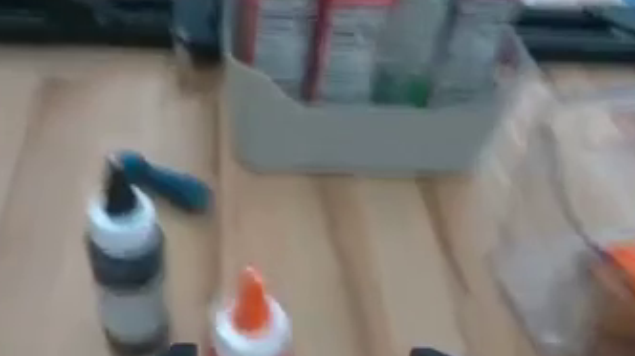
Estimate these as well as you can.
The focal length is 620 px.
Suppose the black bottle at 123,228 and a cup placed at the exact middle of the image trade positions. Which way does the cup travel, right or left?
=> Left
If this picture were projected onto a screen, which side would the black bottle at 123,228 be on for the audience in front: right or left?
=> Left
